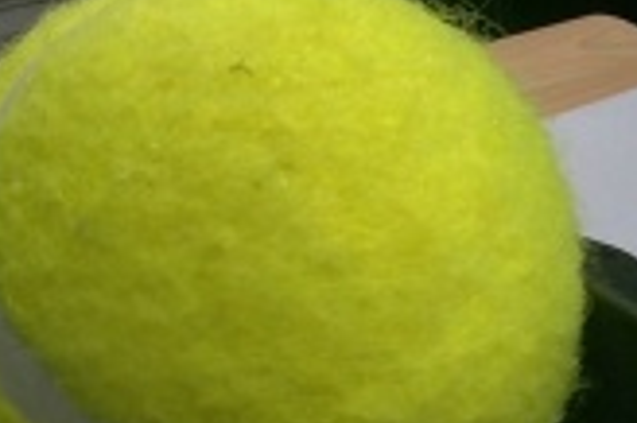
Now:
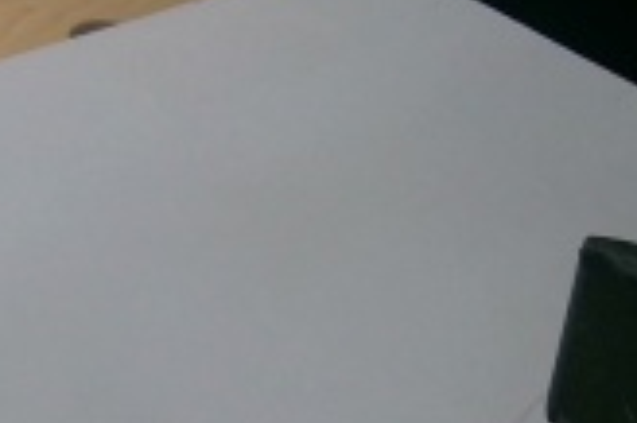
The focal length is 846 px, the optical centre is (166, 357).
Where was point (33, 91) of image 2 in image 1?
hidden
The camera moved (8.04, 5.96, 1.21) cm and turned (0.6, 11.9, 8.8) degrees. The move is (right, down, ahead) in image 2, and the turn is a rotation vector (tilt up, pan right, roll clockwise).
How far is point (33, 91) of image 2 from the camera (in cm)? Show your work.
In image 1: hidden, so can't triangulate
Estimated depth ≈ 41.1 cm
